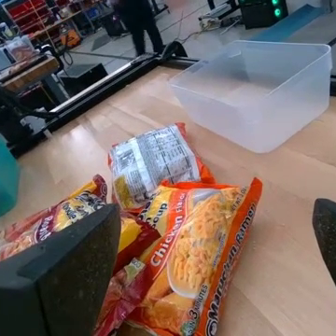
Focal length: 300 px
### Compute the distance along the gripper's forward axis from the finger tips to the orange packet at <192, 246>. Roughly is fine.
3 in.

